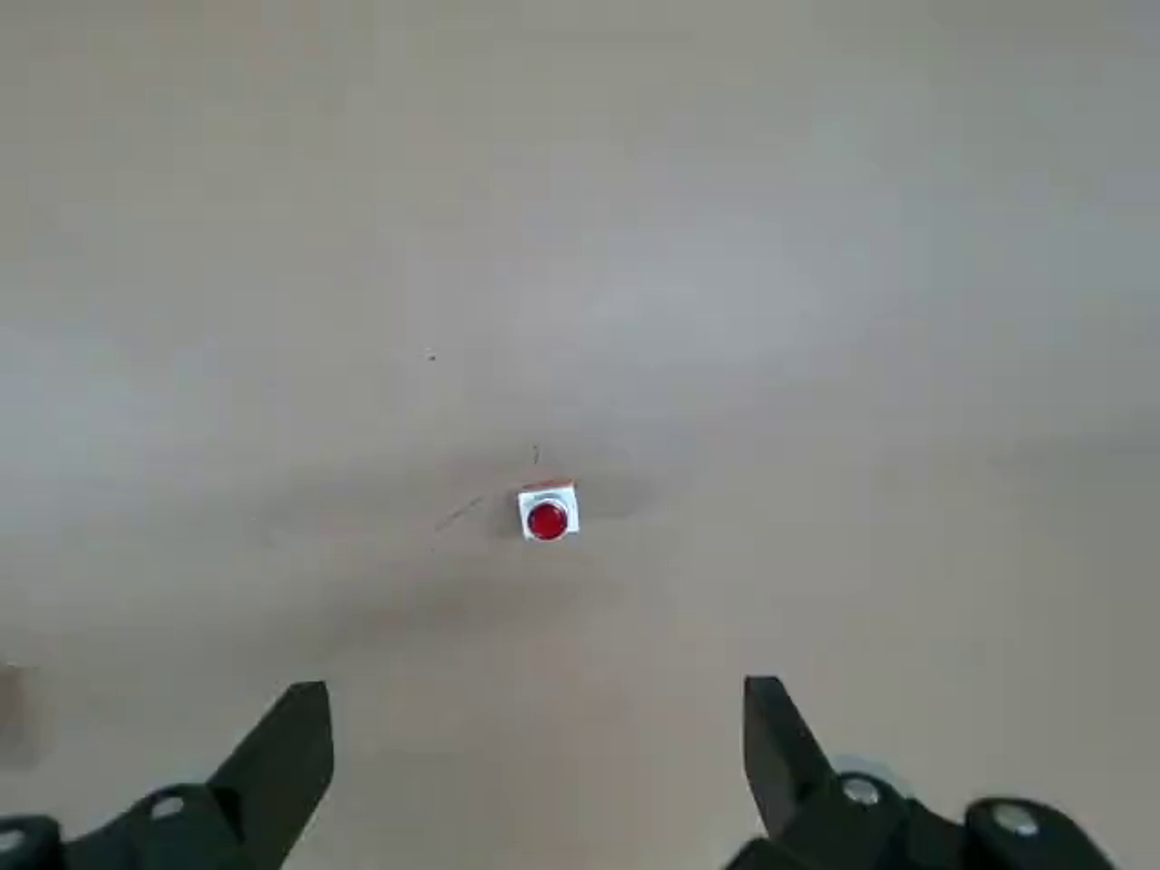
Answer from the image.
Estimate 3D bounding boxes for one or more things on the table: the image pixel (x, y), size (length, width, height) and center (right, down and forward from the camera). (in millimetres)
- white cube red button: [548, 510], [39, 31, 87], [-21, 47, 467] mm

